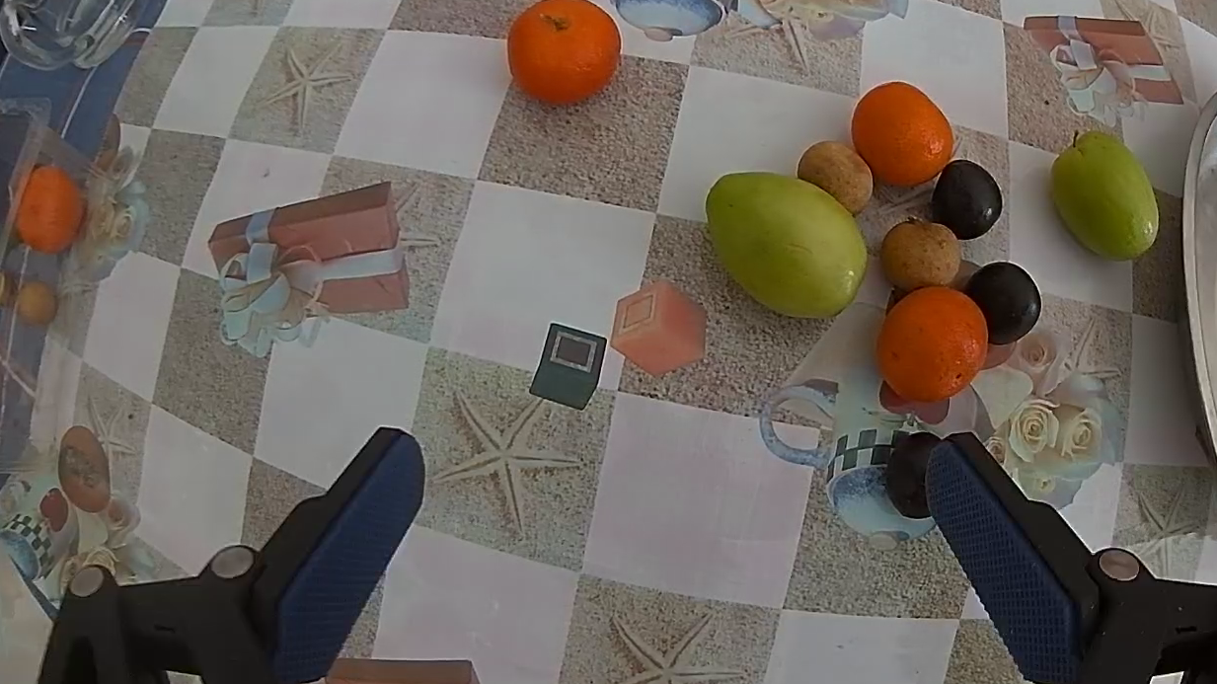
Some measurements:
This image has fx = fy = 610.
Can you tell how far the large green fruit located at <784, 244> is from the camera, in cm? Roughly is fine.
About 17 cm.

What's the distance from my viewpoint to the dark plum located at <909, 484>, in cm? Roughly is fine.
About 17 cm.

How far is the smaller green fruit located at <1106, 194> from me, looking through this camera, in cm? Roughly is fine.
About 17 cm.

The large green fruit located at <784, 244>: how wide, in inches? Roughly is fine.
About 2 in.

